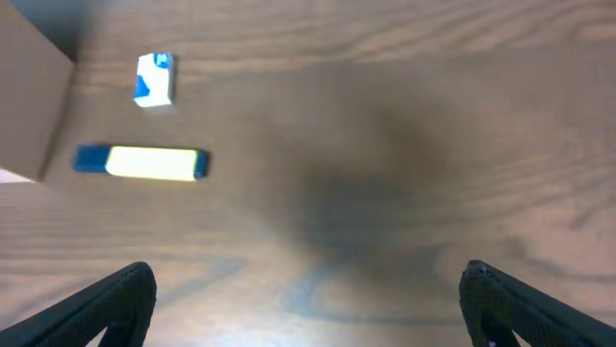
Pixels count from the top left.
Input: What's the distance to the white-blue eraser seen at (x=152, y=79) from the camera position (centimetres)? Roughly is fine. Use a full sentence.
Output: Looking through the camera, the white-blue eraser seen at (x=152, y=79) is about 30 centimetres away.
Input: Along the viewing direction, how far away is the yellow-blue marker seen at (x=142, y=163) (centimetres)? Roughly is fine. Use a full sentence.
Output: From the viewpoint of this photo, the yellow-blue marker seen at (x=142, y=163) is 27 centimetres away.
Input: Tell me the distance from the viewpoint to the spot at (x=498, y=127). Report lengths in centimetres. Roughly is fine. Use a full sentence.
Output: The distance from the camera to the spot at (x=498, y=127) is 28 centimetres.
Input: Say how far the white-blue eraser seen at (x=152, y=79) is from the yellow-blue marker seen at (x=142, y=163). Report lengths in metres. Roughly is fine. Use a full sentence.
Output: The Euclidean distance from the white-blue eraser seen at (x=152, y=79) to the yellow-blue marker seen at (x=142, y=163) measures 0.09 metres.
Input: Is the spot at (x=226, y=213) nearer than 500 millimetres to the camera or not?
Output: Yes
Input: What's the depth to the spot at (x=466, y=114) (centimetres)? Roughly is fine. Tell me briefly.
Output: The depth of the spot at (x=466, y=114) is 28 centimetres.
